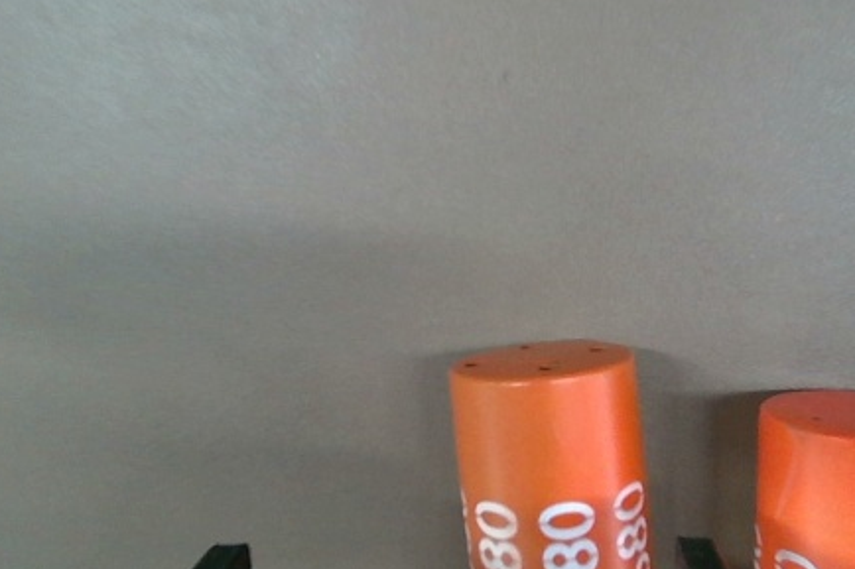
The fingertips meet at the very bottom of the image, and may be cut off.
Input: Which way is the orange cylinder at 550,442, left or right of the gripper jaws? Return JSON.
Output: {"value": "right"}
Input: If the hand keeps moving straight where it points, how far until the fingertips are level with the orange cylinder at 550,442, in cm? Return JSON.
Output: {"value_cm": 0.8}
